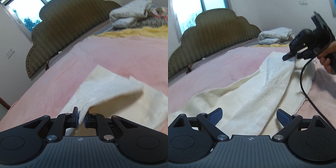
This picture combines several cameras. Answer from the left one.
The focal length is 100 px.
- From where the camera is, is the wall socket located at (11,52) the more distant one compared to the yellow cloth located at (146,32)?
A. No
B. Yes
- B. Yes
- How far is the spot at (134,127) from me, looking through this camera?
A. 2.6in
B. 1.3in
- A. 2.6in
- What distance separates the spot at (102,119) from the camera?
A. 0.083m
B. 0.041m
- A. 0.083m
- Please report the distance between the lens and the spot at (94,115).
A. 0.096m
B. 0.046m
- A. 0.096m
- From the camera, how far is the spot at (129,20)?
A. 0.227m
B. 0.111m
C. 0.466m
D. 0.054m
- C. 0.466m
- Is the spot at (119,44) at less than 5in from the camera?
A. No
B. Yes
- A. No
